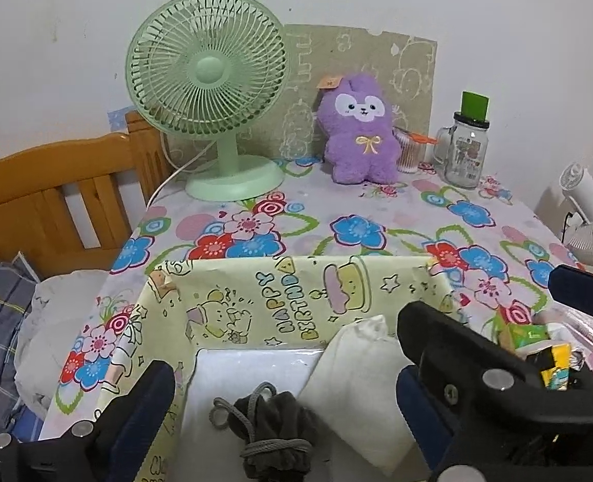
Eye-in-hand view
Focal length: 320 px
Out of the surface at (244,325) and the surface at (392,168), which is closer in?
That's the surface at (244,325).
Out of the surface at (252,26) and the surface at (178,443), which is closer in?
That's the surface at (178,443).
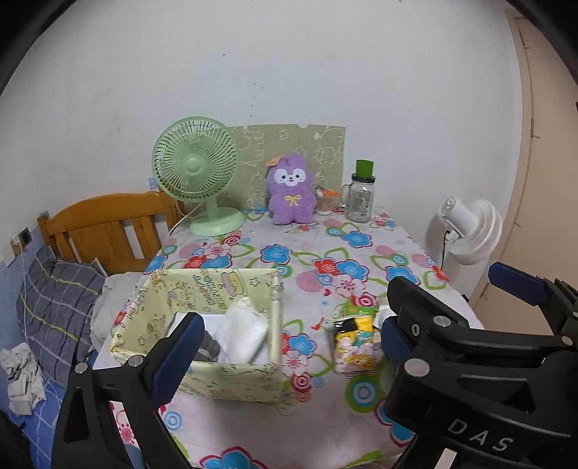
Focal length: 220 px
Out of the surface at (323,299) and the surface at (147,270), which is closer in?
That's the surface at (323,299).
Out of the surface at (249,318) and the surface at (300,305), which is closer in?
That's the surface at (249,318).
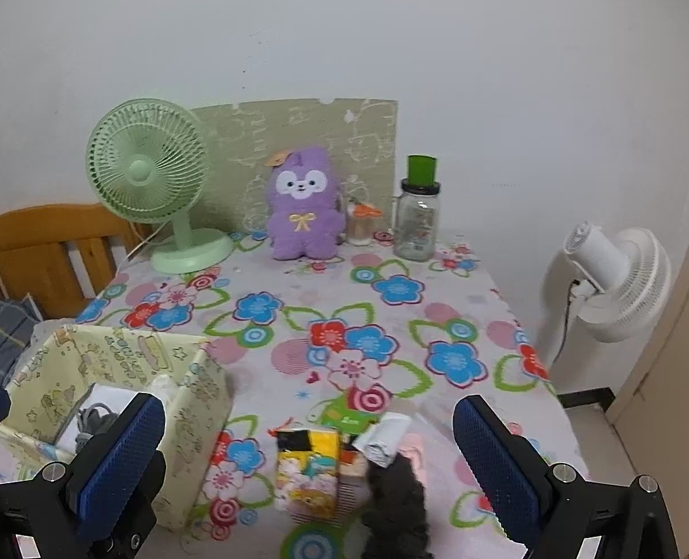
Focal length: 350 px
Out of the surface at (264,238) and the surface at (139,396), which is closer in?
That's the surface at (139,396).
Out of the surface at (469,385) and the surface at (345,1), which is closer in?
That's the surface at (469,385).
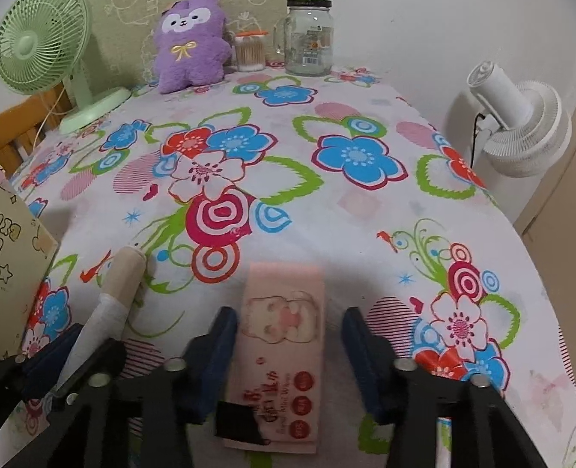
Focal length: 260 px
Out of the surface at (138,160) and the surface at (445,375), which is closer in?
That's the surface at (445,375).
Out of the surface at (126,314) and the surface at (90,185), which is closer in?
That's the surface at (126,314).
